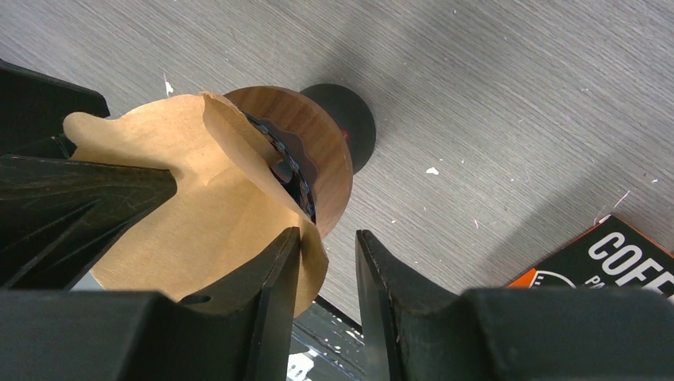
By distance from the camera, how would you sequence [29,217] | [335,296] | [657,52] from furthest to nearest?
[335,296], [657,52], [29,217]

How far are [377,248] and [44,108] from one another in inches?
6.43

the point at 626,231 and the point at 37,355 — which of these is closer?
the point at 37,355

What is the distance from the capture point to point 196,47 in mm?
333

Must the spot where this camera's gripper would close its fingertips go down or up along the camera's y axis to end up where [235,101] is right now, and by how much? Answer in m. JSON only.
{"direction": "up", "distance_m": 0.069}

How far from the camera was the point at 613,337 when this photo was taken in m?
0.031

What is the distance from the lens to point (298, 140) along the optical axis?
18.3 cm

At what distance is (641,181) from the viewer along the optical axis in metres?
0.275

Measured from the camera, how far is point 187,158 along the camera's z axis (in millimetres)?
142

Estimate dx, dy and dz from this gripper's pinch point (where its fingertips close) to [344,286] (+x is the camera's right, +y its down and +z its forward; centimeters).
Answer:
(1.6, 8.5, 23.4)

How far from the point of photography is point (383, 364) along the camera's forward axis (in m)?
0.070

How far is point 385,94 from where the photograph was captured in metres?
0.303

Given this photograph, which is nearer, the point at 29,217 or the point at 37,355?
the point at 37,355

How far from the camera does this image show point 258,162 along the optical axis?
13.7cm

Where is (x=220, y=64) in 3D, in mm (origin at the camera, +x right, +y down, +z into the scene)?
(-109, -127, 333)

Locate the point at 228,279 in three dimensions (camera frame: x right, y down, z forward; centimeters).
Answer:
(-2.7, 2.2, 9.0)

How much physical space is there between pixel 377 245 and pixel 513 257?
26.0cm

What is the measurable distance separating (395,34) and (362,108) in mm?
66

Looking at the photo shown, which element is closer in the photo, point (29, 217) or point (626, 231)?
point (29, 217)

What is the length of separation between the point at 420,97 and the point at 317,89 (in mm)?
89

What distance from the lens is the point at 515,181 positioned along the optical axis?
0.299m

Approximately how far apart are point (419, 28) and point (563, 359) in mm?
295

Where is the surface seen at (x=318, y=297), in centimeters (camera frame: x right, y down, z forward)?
(-1.7, 11.9, 39.9)

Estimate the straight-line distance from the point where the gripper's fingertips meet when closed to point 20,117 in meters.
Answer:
0.145

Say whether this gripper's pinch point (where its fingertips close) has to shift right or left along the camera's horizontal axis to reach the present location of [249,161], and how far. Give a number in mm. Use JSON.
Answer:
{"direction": "left", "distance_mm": 28}

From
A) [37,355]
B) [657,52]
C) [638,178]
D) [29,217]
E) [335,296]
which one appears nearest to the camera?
[37,355]

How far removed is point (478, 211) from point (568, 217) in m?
0.074
